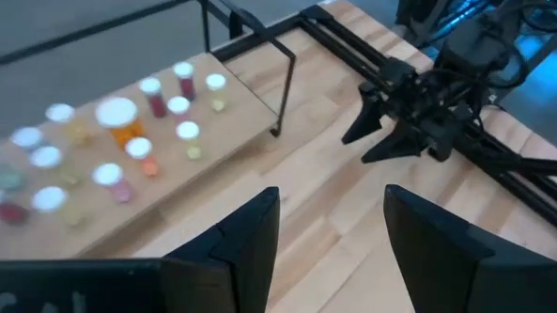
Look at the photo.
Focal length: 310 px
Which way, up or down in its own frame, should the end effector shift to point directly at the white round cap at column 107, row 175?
down
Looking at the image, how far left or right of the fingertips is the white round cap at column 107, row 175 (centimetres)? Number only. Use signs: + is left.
23.3
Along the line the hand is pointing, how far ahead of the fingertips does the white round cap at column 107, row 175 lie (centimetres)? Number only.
21.3
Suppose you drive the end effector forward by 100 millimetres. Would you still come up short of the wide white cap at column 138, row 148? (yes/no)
Yes.
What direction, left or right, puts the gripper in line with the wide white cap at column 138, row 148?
left
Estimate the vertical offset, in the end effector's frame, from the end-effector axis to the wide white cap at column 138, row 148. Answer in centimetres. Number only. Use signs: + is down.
7.1
